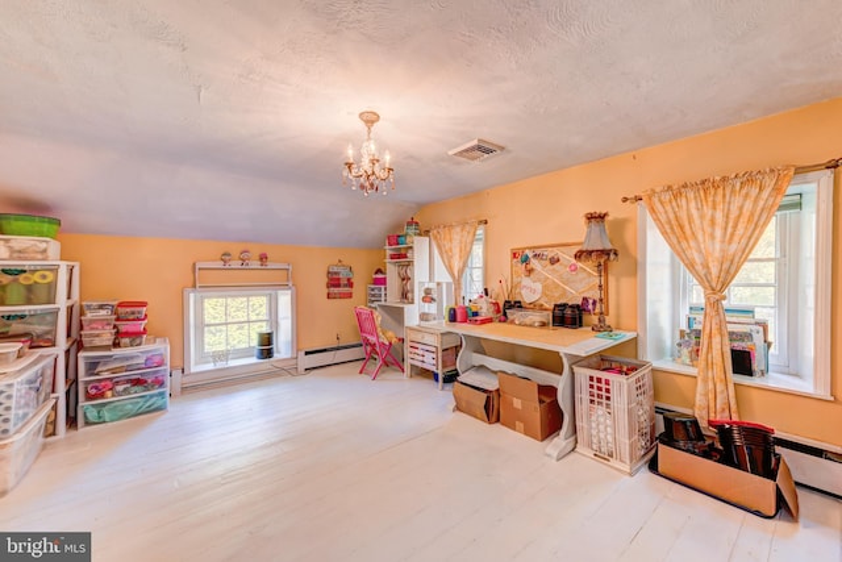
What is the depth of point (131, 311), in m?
3.02
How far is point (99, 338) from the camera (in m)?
2.86
